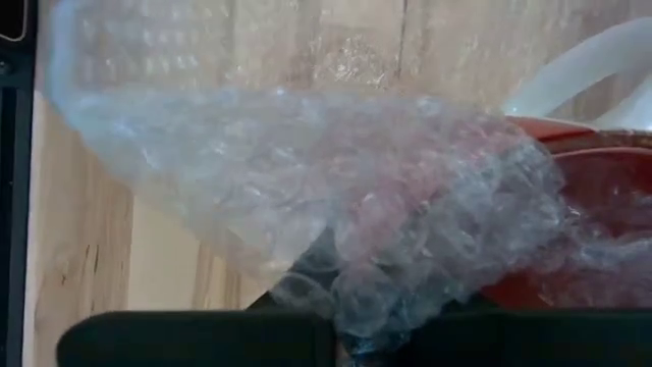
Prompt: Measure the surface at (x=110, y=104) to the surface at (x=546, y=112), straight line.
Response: 24.1 cm.

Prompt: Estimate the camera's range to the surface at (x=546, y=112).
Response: 19.1 cm.

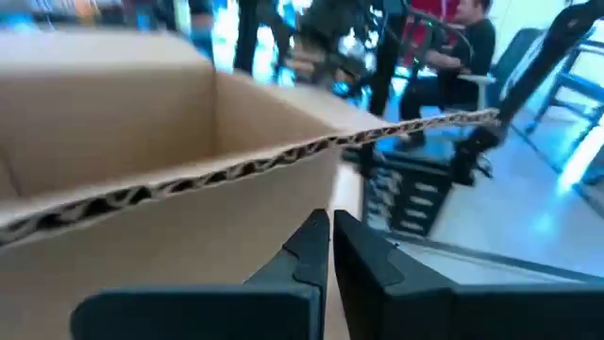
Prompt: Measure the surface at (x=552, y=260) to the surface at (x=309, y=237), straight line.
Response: 217.3 cm.

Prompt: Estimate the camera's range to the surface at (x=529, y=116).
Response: 315.4 cm.

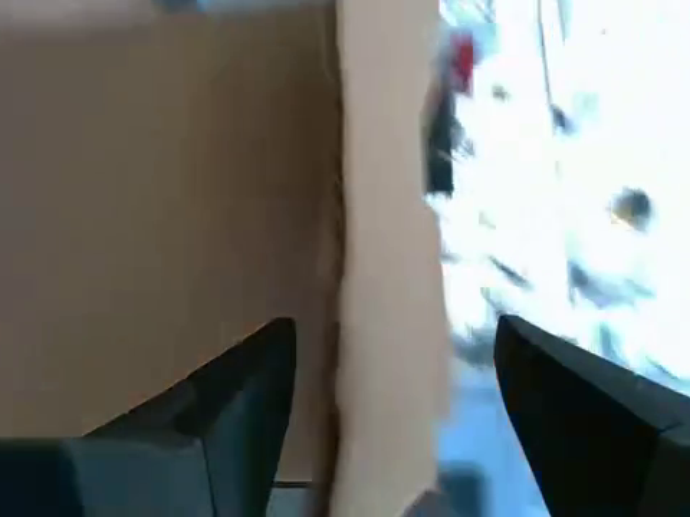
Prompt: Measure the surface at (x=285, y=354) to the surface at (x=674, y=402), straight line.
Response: 6.4 cm.

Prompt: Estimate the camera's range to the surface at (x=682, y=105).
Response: 33.2 cm.

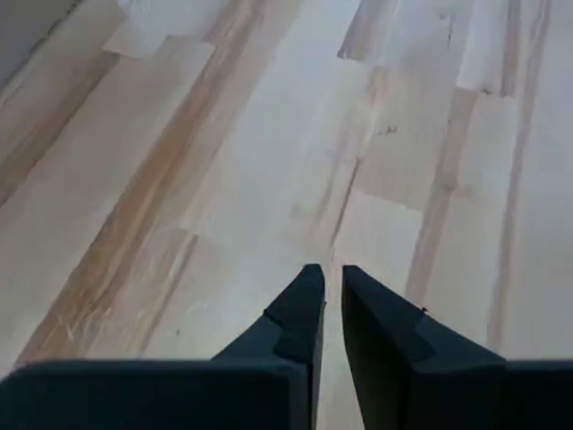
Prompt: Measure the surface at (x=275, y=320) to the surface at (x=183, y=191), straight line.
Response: 18.4 cm.

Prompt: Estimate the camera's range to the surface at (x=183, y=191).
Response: 24.2 cm.

